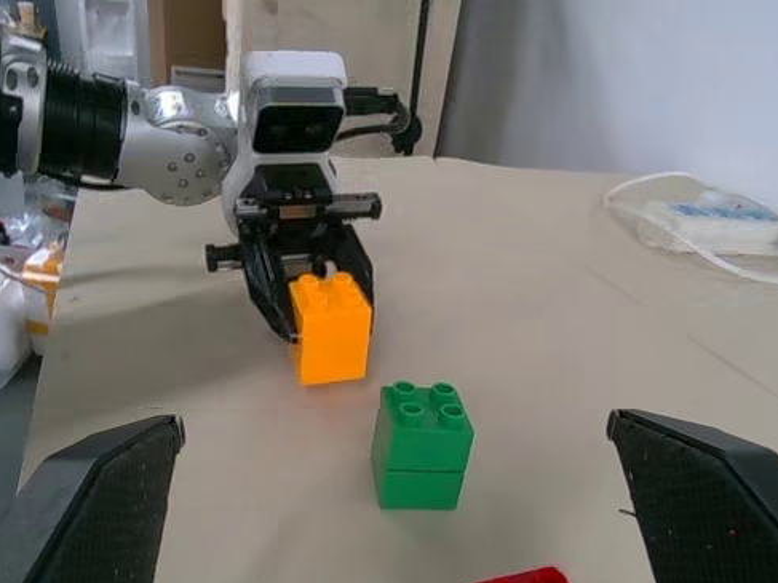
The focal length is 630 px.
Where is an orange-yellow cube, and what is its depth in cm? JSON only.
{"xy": [333, 307], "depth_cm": 29.7}
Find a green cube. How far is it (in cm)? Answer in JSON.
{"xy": [424, 430], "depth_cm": 22.8}
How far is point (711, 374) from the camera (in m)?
0.384
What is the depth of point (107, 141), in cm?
33.5
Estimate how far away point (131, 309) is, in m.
0.376
